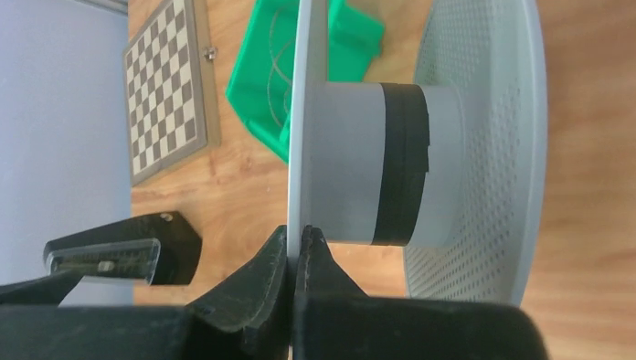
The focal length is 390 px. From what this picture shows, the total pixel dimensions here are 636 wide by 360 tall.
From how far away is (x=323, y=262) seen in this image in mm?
101

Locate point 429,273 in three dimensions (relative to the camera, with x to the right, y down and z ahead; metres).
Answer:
(0.057, 0.048, 0.201)

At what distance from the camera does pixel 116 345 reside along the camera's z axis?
0.03m

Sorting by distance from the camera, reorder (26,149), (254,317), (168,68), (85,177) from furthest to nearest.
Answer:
(85,177)
(26,149)
(168,68)
(254,317)

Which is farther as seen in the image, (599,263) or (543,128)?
(599,263)

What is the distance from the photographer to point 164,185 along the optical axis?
2.322ft

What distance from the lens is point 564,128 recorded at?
11.07 inches

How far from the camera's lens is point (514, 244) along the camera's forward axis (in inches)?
4.62

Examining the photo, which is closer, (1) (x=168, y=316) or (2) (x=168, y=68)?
(1) (x=168, y=316)

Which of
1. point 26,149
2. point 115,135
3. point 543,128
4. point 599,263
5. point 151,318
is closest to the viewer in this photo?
point 151,318

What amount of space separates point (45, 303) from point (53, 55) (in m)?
0.58

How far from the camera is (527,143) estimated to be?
0.371ft

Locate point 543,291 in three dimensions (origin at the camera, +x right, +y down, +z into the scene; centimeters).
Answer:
(16.4, 8.2, 28.7)

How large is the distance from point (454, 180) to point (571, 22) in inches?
7.86

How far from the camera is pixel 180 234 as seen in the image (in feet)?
1.99

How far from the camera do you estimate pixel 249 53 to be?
416 millimetres

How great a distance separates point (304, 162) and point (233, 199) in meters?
0.46

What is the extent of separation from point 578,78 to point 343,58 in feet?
0.60

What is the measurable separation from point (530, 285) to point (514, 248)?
0.21m

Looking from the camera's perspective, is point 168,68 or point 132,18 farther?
point 132,18

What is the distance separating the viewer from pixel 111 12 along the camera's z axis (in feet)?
2.83

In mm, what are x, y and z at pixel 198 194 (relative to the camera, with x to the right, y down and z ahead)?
(-191, 23, 622)

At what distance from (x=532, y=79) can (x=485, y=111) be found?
0.113ft
